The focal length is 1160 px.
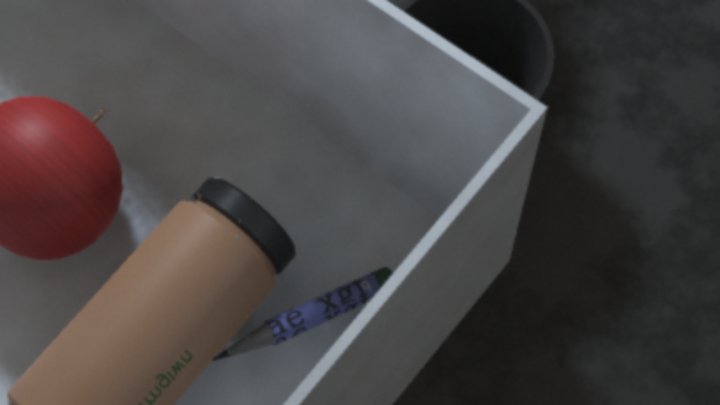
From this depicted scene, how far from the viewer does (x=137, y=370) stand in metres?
0.516

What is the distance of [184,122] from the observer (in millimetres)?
628

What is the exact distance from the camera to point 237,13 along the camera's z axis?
565mm

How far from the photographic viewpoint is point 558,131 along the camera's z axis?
2.038 feet

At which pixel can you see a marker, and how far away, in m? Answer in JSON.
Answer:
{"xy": [312, 313], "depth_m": 0.559}

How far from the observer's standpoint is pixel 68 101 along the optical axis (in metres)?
0.636

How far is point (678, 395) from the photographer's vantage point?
1.853 feet

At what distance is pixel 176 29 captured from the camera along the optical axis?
2.135 ft

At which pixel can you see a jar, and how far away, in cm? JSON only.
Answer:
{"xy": [153, 329], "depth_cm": 52.0}

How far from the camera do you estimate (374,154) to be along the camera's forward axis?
59.2cm
